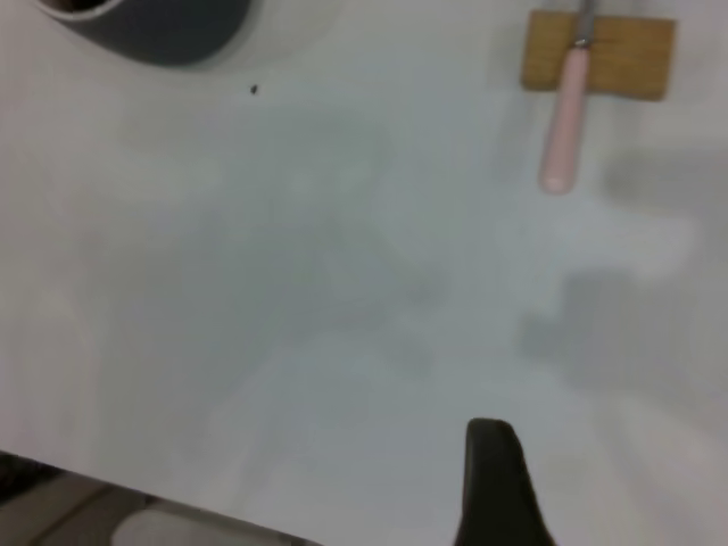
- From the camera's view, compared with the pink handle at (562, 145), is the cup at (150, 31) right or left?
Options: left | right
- left
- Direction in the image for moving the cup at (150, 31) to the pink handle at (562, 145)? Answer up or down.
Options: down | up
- down
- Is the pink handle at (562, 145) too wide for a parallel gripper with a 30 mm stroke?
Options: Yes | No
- No
